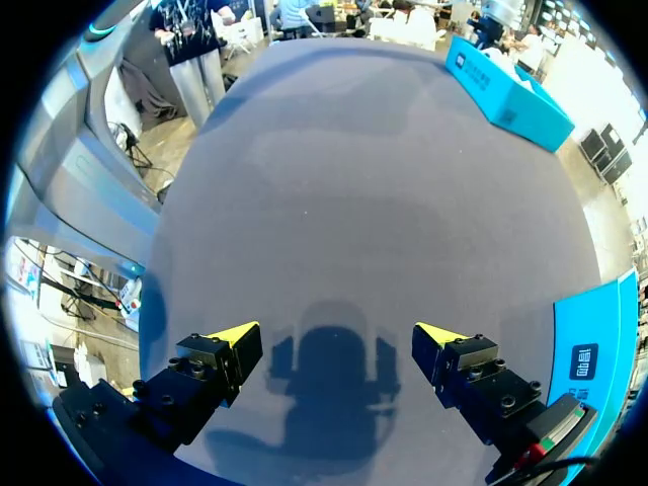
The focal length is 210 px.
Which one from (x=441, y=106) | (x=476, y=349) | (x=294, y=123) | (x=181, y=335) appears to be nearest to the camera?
(x=476, y=349)

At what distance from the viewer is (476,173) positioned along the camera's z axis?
280mm

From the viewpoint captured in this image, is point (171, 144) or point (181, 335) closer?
point (181, 335)

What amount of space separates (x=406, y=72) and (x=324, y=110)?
0.32m

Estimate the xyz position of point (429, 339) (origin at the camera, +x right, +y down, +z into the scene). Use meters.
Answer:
(0.042, 0.042, 0.086)

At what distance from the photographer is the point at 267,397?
178mm

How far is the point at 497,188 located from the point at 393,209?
0.20 meters

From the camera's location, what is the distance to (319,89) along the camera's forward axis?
13.97 inches

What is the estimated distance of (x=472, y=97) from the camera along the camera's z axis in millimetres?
376

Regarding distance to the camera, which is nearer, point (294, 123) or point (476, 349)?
point (476, 349)

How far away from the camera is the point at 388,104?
0.34 m

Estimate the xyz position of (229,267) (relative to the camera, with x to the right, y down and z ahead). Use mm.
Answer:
(-128, 22, 227)

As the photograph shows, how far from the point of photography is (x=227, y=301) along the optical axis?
0.700ft

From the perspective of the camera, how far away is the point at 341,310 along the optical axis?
213 mm

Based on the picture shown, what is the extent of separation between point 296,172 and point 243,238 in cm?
11.2

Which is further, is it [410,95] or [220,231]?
[410,95]

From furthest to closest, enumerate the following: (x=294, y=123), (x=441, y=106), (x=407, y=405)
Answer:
(x=441, y=106), (x=294, y=123), (x=407, y=405)

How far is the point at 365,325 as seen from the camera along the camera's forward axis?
207mm

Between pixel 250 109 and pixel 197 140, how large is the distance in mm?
121

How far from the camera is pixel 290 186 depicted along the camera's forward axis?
26.4cm

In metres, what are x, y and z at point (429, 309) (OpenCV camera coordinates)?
(0.100, 0.066, 0.212)

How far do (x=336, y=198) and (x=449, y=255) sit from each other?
0.507 feet

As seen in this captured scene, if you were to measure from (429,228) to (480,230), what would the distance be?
0.08 meters
